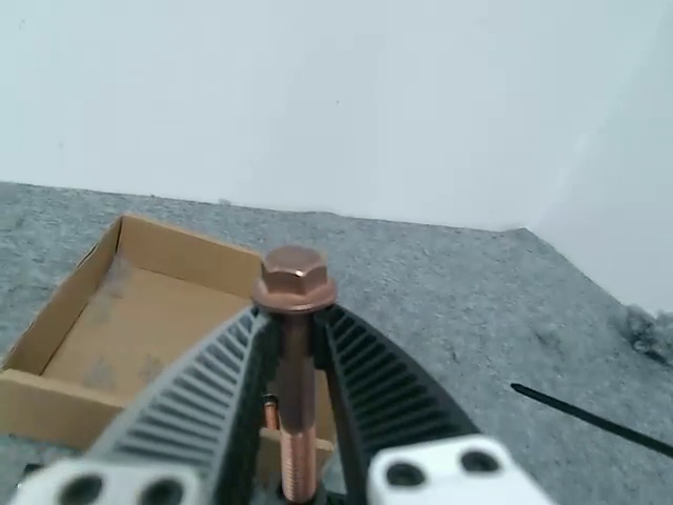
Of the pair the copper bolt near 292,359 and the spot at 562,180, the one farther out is the spot at 562,180.
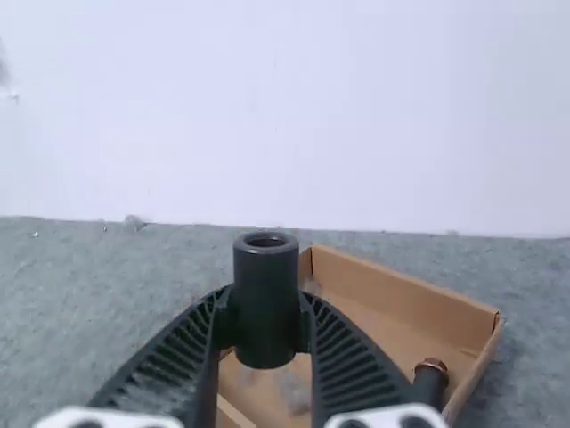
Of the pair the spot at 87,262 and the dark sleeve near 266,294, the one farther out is the spot at 87,262.
